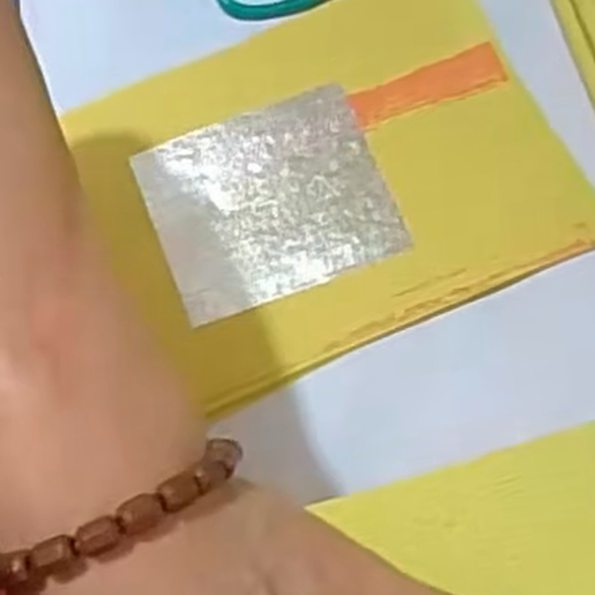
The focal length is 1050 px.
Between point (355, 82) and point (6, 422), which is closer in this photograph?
point (6, 422)

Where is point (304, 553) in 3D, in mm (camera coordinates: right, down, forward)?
(2, 60, 248)

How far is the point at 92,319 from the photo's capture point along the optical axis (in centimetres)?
24.7

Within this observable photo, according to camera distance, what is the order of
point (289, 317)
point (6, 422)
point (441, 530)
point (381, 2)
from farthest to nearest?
point (381, 2) > point (289, 317) > point (441, 530) > point (6, 422)

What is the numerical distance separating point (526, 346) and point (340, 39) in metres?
0.169

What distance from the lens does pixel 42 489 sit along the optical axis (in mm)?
227

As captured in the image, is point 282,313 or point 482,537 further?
point 282,313

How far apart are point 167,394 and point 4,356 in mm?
38

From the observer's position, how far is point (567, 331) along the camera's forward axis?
1.504ft

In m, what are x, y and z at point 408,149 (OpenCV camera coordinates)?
(0.051, -0.068, 0.480)

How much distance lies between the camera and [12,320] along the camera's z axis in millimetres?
231

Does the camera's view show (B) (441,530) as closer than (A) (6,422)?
No

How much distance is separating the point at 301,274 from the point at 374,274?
0.032 m

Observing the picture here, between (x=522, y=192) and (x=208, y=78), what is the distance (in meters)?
0.154

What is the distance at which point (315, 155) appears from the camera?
0.480 meters

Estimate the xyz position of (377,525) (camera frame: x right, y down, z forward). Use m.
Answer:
(0.021, 0.059, 0.272)

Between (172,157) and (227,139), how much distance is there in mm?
26

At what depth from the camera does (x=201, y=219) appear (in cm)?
47.1

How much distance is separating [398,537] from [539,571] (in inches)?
1.50

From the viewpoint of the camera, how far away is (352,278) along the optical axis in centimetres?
45.6

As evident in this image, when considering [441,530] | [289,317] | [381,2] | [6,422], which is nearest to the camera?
[6,422]

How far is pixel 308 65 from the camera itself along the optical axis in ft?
1.616

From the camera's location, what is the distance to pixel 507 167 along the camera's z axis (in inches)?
18.62
